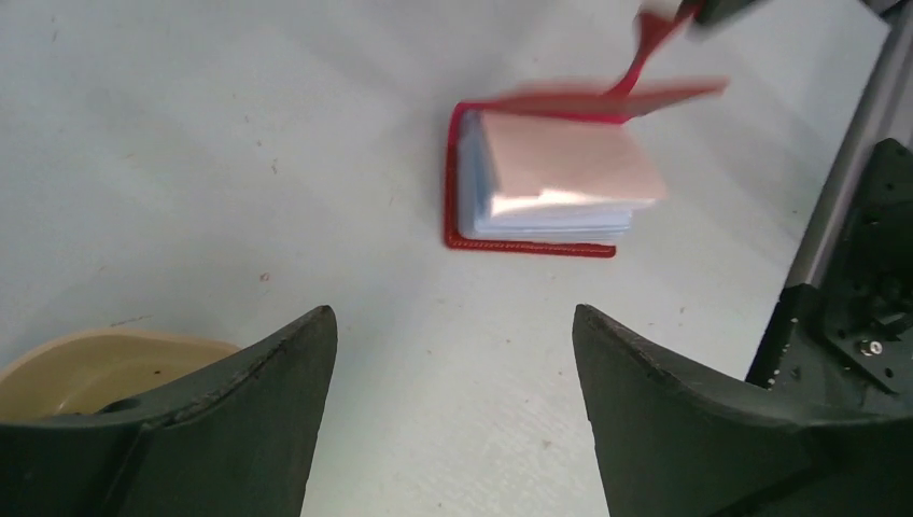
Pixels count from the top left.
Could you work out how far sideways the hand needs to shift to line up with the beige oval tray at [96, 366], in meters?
left: 0.140
